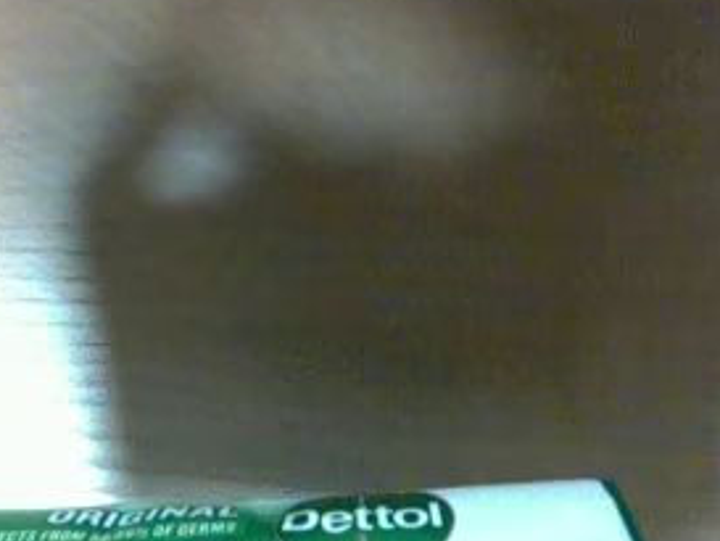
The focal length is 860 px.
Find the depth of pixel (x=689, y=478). 12.6 centimeters.
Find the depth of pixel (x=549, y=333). 12.1 centimeters.
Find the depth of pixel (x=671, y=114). 11.0 centimeters.
